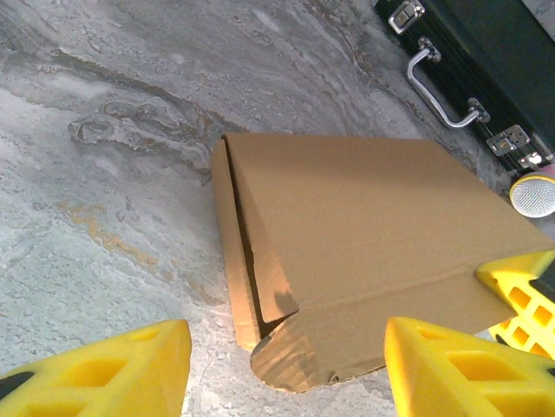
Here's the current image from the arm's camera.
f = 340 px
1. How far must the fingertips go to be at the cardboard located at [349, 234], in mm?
~114 mm.
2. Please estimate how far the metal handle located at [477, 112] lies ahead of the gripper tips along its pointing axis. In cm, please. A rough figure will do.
~35 cm.
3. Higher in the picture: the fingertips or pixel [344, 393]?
The fingertips.
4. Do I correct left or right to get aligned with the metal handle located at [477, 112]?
Right.
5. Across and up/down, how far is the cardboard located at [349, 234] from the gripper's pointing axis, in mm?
Right by 37 mm and down by 27 mm.
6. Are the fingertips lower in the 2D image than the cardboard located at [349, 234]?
Yes.
